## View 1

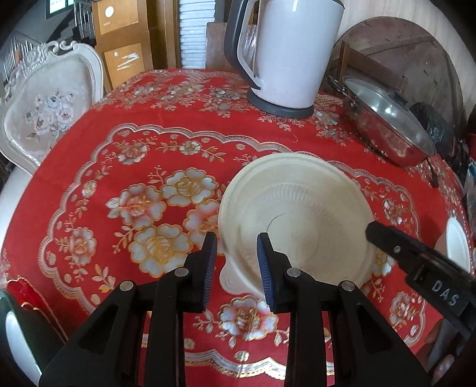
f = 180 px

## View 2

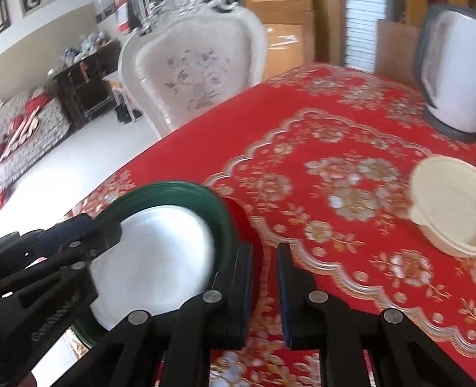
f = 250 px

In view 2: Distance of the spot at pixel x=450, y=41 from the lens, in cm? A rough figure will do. 23 centimetres
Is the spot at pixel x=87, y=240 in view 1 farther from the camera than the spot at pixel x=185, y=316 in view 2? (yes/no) yes
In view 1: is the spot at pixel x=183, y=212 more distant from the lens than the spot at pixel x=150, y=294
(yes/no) yes
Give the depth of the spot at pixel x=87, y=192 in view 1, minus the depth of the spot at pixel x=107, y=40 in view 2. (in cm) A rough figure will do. -240 centimetres
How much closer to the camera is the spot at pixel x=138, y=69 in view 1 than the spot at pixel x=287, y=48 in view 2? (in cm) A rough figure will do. 31 centimetres
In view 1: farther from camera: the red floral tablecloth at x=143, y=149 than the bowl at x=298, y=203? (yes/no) yes
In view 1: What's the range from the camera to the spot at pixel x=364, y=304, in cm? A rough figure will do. 5 centimetres
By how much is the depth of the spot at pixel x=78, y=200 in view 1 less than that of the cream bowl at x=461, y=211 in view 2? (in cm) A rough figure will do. 4 centimetres
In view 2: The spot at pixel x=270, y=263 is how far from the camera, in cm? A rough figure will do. 24 centimetres
